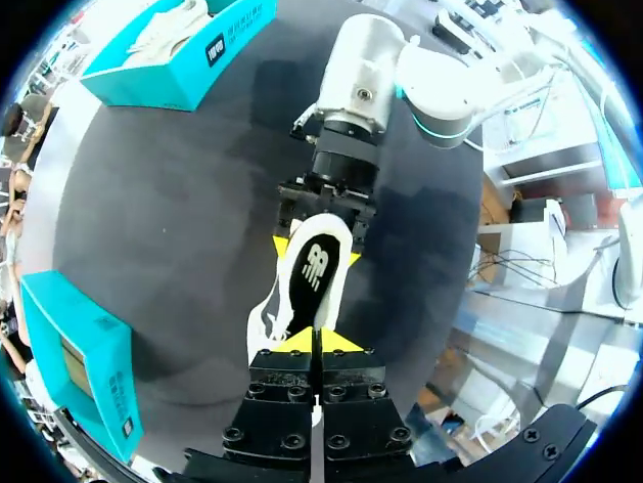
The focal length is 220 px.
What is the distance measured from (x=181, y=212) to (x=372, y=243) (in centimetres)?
31.7

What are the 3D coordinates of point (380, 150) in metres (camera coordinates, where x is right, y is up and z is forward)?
(0.108, 0.165, 0.361)

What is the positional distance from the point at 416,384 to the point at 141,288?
23.42 inches

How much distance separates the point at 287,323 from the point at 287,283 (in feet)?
0.147

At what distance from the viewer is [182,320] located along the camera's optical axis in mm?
286

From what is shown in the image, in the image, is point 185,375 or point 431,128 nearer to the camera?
point 431,128

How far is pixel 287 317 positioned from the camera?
0.725 feet

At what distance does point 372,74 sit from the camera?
196 mm

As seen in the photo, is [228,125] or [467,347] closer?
[228,125]

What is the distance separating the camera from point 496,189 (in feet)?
4.538

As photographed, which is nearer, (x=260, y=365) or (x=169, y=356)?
(x=260, y=365)

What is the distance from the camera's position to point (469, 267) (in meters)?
0.410

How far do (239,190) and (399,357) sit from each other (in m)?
0.424

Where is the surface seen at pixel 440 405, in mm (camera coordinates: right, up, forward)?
(1088, -1480, 1314)

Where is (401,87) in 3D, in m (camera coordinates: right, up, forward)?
(0.108, 0.207, 0.222)

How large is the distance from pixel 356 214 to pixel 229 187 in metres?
0.195

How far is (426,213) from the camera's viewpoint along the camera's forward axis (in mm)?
381

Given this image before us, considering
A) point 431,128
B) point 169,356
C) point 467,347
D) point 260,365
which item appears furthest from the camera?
point 467,347

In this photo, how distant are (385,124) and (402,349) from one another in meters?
0.393

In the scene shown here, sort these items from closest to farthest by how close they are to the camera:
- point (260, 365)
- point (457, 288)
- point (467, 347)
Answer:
point (260, 365), point (457, 288), point (467, 347)

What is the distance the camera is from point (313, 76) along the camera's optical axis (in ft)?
1.099

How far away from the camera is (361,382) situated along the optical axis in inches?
2.80

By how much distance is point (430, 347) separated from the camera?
0.388 metres
